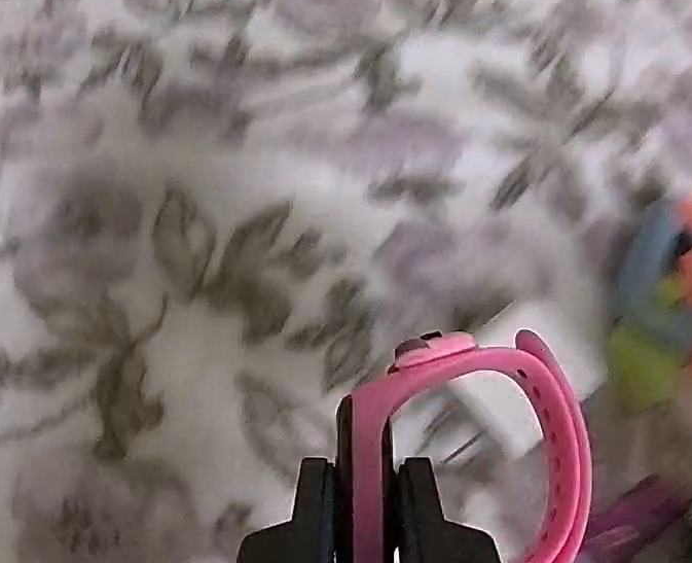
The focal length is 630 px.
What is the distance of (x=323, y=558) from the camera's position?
88mm

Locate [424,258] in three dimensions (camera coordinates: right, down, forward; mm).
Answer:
(31, -9, 247)

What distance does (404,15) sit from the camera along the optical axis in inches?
12.28

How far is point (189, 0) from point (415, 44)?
13.0cm

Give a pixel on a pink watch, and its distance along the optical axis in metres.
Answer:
(464, 463), 0.211 metres

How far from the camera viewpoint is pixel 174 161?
0.878 ft

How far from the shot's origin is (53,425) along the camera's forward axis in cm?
21.6

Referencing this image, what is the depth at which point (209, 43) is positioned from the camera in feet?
0.999

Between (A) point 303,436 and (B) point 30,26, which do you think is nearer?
(A) point 303,436

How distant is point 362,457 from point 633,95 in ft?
0.848

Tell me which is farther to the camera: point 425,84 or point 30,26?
point 30,26

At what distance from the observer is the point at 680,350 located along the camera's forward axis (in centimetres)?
21.3

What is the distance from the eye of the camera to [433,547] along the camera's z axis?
8.8 centimetres

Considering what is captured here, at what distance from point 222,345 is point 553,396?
0.464 feet

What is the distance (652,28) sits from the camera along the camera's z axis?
1.026 feet

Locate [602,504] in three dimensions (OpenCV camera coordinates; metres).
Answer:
(0.091, 0.079, 0.202)

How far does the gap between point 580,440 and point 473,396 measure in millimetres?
79

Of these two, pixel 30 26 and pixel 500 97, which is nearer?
pixel 500 97
